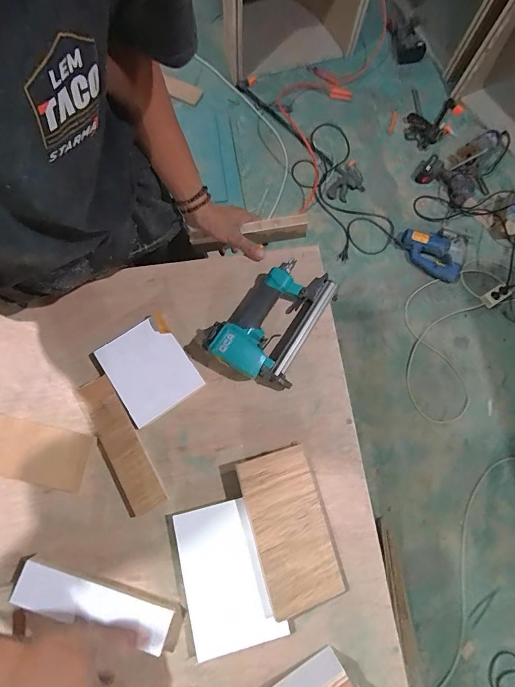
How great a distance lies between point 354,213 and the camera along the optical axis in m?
1.772

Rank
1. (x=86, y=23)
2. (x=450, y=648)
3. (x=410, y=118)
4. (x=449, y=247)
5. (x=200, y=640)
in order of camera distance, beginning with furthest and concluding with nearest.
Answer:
(x=410, y=118) → (x=449, y=247) → (x=450, y=648) → (x=200, y=640) → (x=86, y=23)

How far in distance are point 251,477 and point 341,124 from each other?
213.4cm

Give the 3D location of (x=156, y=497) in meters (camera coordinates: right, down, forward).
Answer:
(-0.140, 0.214, 0.508)

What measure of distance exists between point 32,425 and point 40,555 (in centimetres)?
17.4

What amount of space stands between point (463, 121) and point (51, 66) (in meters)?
2.599

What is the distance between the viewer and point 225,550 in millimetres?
492

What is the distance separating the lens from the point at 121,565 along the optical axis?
0.492 m

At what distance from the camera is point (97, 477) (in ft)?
1.716

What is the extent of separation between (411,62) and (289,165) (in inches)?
48.15

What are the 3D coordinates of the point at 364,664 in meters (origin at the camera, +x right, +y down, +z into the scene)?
(0.140, 0.420, 0.484)

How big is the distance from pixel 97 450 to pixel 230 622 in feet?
0.951

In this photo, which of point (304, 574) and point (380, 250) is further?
point (380, 250)

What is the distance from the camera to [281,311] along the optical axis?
595mm

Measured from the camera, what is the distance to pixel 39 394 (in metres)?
0.550

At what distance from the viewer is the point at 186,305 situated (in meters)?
0.593

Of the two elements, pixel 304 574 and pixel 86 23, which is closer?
pixel 86 23

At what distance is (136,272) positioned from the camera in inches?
23.62

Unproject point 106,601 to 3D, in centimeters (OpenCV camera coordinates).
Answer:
(-19.1, 32.7, 46.6)

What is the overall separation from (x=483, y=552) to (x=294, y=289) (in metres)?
1.391

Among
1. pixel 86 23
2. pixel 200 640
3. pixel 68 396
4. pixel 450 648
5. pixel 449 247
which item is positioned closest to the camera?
pixel 86 23

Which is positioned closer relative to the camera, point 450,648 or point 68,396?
point 68,396

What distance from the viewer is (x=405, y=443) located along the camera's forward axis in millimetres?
1422
